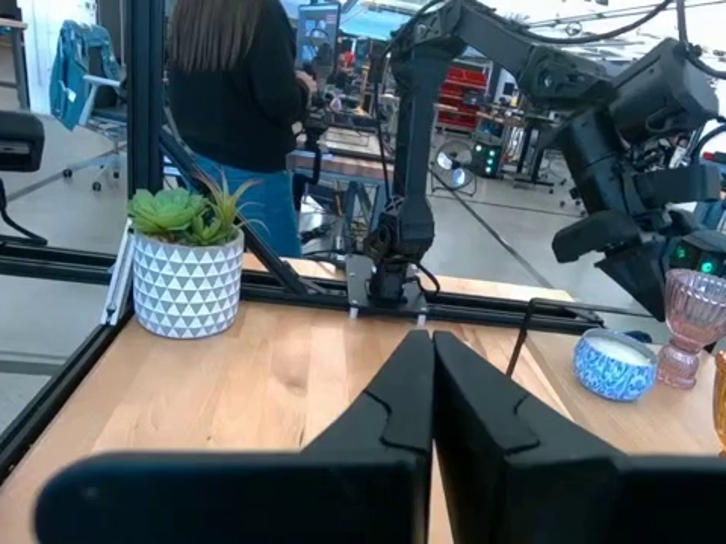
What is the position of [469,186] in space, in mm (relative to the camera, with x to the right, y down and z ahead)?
(1223, -975, 5537)

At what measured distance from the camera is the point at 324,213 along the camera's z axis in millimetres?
3185

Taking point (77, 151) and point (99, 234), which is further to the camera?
point (77, 151)

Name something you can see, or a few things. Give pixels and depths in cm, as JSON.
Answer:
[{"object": "person", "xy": [233, 91], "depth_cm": 132.0}]

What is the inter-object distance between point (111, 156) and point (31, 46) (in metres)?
1.18

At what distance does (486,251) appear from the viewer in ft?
12.06

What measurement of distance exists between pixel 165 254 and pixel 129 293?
5.02 inches

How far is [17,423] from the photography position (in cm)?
45.4

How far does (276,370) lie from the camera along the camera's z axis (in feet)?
1.95

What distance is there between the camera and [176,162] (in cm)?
65.9

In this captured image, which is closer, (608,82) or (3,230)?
(608,82)

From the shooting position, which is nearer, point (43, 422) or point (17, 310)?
point (43, 422)

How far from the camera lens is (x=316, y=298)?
75.5 centimetres

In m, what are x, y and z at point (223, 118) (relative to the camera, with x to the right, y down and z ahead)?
(-0.378, -0.418, 1.351)

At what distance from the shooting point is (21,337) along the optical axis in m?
1.91

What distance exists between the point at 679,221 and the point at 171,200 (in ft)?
1.88

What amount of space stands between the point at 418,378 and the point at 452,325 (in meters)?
0.70

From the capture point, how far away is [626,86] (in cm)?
42.2
